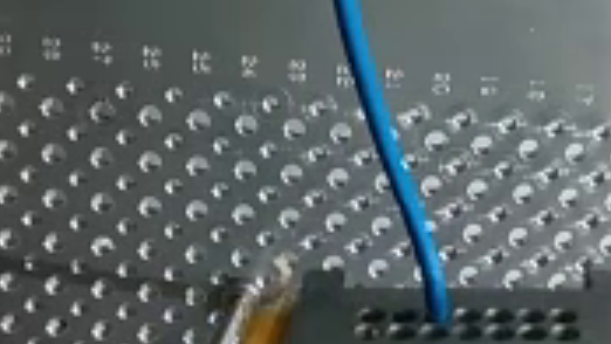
Give the depth of the surface at 15,82 relative to the camera. Use centimetres.
Answer: 45.9
Give the depth of the surface at 208,145 relative to the camera. Use centimetres.
Answer: 45.7
Give the depth of the surface at 170,184 relative to the camera. Use centimetres.
Answer: 46.5
Give the depth of the surface at 19,75 relative to the camera. Use centimetres.
Answer: 45.8
Give the depth of the surface at 317,19 relative to the camera. Use centimetres.
Answer: 43.5
Give the depth of the surface at 412,159 relative to the camera. Use centimetres.
Answer: 44.8
